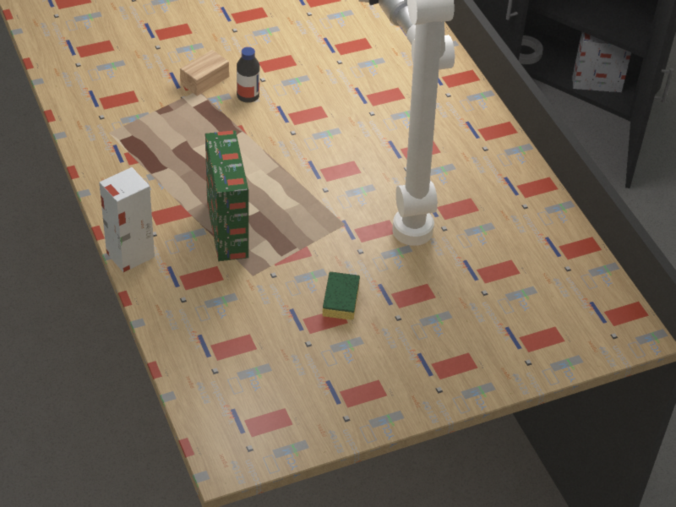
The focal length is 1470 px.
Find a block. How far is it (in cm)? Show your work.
Position in the image: (204, 73)
Endpoints: (182, 85), (226, 59)
Span in the image = sqrt((226 - 182)^2 + (85 - 59)^2) = 51 px
True span: about 11.4 cm
Depth = focal length * true span / span in the image = 1470 * 11.4 / 51 = 328.6 cm
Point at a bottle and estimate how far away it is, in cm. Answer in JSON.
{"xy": [248, 76], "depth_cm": 321.2}
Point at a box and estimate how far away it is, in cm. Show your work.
Position in the image: (127, 219)
Endpoints: (103, 222), (152, 217)
Span in the image = sqrt((152 - 103)^2 + (222 - 217)^2) = 49 px
True span: about 9.6 cm
Depth = focal length * true span / span in the image = 1470 * 9.6 / 49 = 288.0 cm
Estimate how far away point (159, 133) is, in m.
3.185
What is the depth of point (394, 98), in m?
3.300
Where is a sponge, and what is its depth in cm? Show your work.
Position in the image: (340, 296)
Endpoints: (325, 293), (356, 298)
Span in the image = sqrt((356 - 325)^2 + (298 - 293)^2) = 31 px
True span: about 6.1 cm
Depth = focal length * true span / span in the image = 1470 * 6.1 / 31 = 289.3 cm
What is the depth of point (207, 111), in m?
3.242
